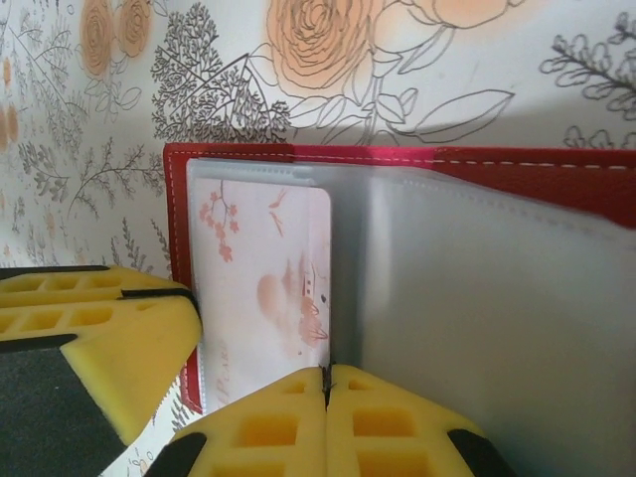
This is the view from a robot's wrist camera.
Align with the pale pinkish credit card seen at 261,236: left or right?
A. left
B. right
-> A
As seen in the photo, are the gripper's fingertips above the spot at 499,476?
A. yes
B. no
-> A
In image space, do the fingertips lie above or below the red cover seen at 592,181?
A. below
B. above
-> A
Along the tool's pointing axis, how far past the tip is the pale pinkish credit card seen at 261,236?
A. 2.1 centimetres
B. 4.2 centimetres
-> A
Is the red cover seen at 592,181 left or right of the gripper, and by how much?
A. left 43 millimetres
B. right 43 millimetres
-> B
